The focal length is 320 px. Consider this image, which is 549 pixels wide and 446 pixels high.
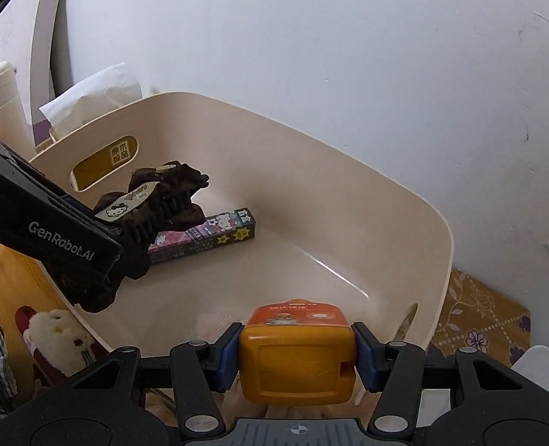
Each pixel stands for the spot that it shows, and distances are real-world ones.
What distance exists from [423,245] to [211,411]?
0.204 metres

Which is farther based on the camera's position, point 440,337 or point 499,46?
point 440,337

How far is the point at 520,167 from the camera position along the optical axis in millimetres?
243

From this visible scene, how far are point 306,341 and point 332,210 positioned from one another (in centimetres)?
17.8

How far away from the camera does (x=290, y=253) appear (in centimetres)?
31.2

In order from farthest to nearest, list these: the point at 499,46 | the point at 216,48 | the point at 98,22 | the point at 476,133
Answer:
the point at 98,22 > the point at 216,48 > the point at 476,133 > the point at 499,46

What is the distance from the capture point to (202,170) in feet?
1.133

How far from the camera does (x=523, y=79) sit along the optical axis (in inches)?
7.86

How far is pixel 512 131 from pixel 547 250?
14.1 centimetres

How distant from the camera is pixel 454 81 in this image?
9.41 inches

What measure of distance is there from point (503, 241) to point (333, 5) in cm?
29.5

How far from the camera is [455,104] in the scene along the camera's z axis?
251 mm

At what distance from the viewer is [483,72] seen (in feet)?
0.718

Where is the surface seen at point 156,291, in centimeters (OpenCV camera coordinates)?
(-10.5, 5.8, 27.3)

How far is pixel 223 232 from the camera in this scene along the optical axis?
29.6 cm

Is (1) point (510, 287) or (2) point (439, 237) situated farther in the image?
(1) point (510, 287)

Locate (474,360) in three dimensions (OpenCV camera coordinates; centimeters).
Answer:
(5.6, 3.7, 7.4)
